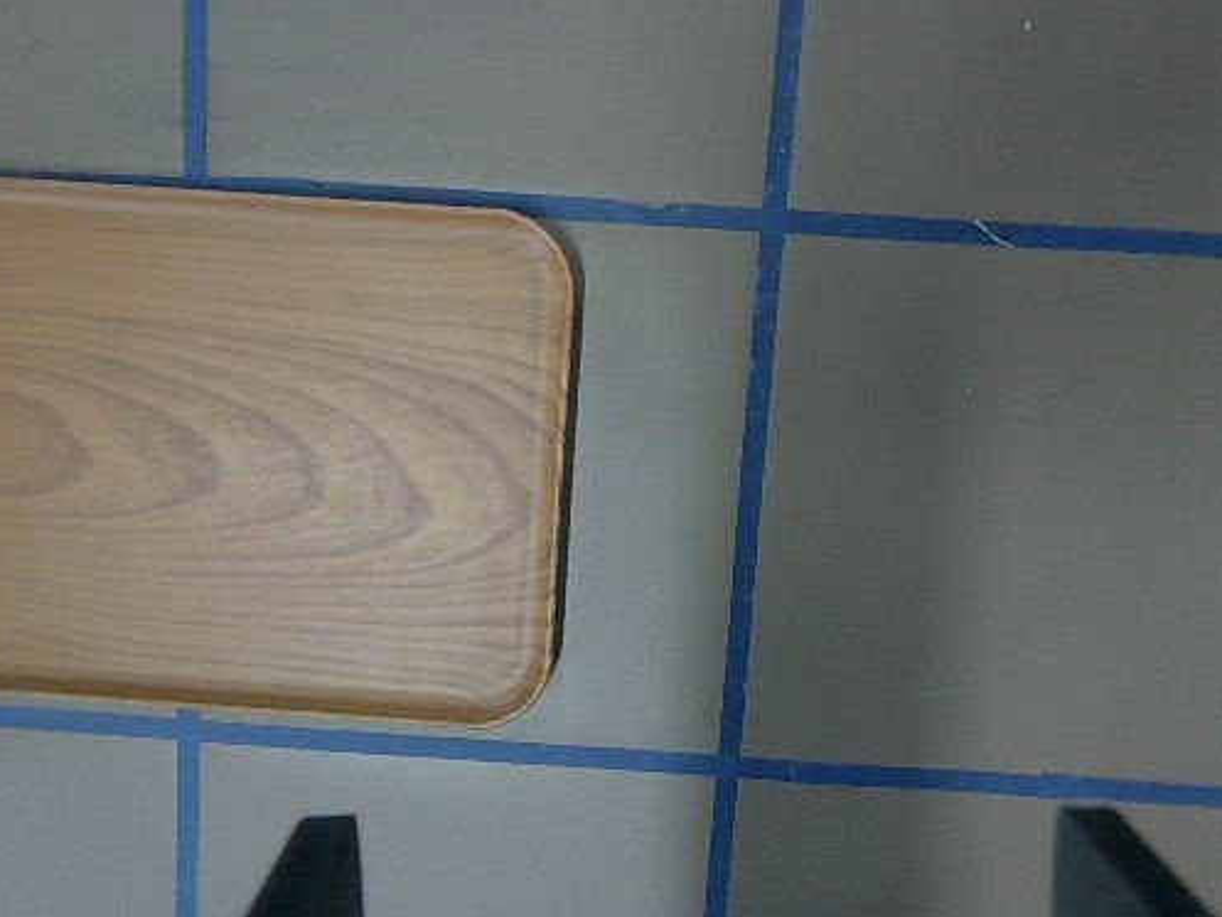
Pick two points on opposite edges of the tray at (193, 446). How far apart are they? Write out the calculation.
Real size ≈ 22.4 cm
Edges: (181, 699), (215, 194)
Size in pixels = sqrt((215 - 181)^2 + (699 - 194)^2) = 506 px
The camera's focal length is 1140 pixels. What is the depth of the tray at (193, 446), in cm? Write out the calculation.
Distance from the camera = focal length * real size / size in pixels = 1140 * 22.4 / 506 = 50.5 cm
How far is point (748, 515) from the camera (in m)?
0.497
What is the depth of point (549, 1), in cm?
46.9
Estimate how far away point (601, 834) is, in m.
0.518
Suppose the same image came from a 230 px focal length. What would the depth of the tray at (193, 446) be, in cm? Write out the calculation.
Distance from the camera = focal length * real size / size in pixels = 230 * 22.4 / 506 = 10.2 cm
